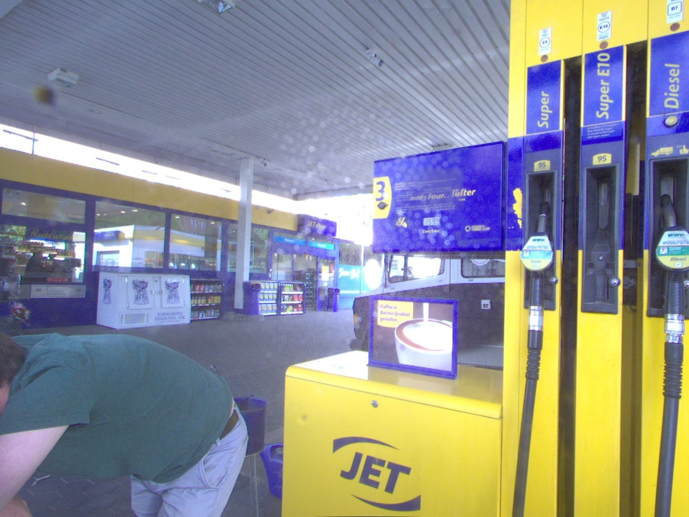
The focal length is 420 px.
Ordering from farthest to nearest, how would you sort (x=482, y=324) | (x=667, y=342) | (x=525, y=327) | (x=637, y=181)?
(x=482, y=324)
(x=525, y=327)
(x=667, y=342)
(x=637, y=181)

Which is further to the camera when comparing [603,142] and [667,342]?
[667,342]

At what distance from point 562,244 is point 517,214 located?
0.62 ft

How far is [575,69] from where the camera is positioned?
1.08 metres

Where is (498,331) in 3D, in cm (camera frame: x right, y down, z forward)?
(198, 88, 510)

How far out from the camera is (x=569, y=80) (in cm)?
123

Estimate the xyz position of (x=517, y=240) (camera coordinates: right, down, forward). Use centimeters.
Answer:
(50, -5, 117)

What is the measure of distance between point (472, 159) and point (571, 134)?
376 mm

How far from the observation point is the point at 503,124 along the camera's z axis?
1154 mm

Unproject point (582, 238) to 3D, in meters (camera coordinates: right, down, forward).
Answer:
(0.74, -0.06, 1.25)

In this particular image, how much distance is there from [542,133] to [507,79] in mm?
178

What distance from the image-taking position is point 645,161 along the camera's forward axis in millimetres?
1069

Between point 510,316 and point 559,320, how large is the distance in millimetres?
545

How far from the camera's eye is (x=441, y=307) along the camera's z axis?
5.53 meters

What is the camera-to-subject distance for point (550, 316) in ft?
15.5

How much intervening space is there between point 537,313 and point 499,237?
12.9 feet

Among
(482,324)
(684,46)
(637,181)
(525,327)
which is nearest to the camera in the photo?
(684,46)

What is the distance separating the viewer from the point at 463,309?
5403 mm

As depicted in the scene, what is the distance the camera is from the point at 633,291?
1.12 m

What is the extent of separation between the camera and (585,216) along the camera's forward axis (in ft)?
4.11

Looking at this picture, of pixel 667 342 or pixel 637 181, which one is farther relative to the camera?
pixel 667 342

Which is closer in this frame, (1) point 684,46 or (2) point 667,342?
(1) point 684,46

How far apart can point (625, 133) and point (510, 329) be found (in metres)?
4.17
